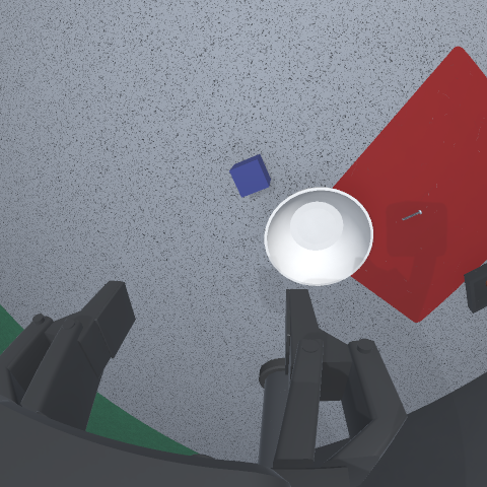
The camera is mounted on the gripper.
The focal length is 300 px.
Query: How far ahead of the fingertips is the cube seen at <251, 176>, measured along the gripper's pointing direction (centimetres)?
Result: 22 centimeters
Query: From fingertips to the bowl seen at <319, 236>, what's the distance (centimetres)?
Result: 28 centimeters
Query: Are the gripper fingertips closer than 50 centimeters to point <404, 268>? True or false?
Result: true
